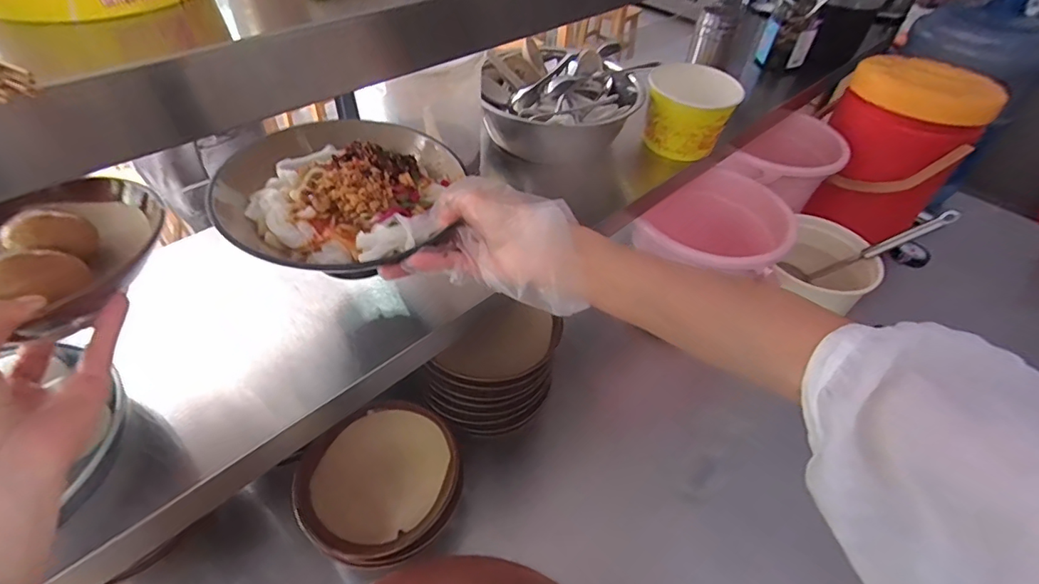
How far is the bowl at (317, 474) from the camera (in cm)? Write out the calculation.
Opposite edges: (292, 483), (462, 483)
Physical span: about 19.8 cm
Span in pixels = 462 - 292 = 170 px
Focal length: about 500 px
Depth = focal length * physical span / span in pixels = 500 * 19.8 / 170 = 58.2 cm
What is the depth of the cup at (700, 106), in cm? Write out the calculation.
Opposite edges: (648, 95), (745, 95)
Physical span: about 13.9 cm
Span in pixels = 745 - 648 = 97 px
Depth = focal length * physical span / span in pixels = 500 * 13.9 / 97 = 71.6 cm
